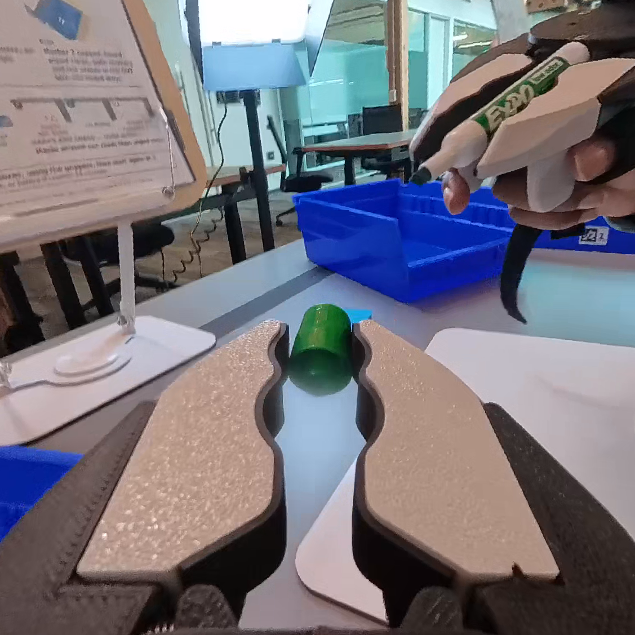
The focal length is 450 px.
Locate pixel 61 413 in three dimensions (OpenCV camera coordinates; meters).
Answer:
(-0.219, 0.085, 0.385)

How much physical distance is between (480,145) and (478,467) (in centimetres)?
17.3

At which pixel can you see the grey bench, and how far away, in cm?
(629, 291), 52.6 cm

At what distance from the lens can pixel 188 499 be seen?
0.071 metres

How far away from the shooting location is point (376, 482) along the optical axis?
2.94 inches

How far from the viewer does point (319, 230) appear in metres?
0.697

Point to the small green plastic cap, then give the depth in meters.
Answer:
(320, 350), 0.120 meters

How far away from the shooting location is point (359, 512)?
0.070 meters

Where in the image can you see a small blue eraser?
[360, 315]

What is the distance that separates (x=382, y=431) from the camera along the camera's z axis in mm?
86

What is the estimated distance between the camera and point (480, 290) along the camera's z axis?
0.569 meters

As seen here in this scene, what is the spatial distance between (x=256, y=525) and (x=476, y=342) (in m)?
0.409

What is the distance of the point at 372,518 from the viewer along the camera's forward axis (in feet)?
0.224

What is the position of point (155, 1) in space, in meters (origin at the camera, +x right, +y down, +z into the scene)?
(-1.635, -3.152, 4.959)

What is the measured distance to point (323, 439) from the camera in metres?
0.324
